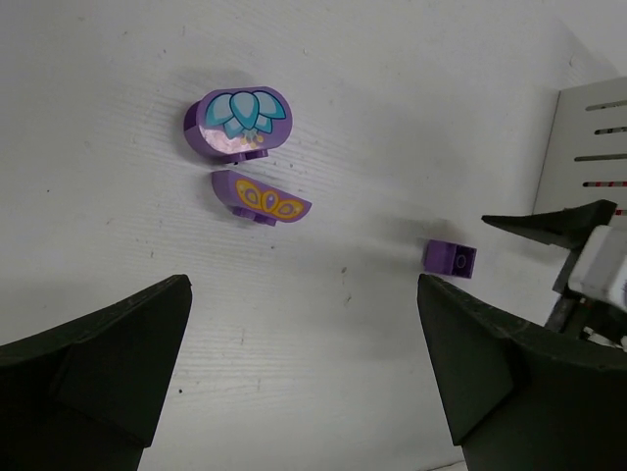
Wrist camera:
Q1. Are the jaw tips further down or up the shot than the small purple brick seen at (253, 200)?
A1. In the shot, the jaw tips appear further down.

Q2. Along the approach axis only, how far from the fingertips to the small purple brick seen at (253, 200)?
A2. I'd say 9.0 centimetres.

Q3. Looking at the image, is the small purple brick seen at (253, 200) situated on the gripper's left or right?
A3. Easy: left.

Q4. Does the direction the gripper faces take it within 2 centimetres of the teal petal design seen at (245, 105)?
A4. Nope

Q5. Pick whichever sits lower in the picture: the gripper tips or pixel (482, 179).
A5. In the picture, the gripper tips appear lower than pixel (482, 179).

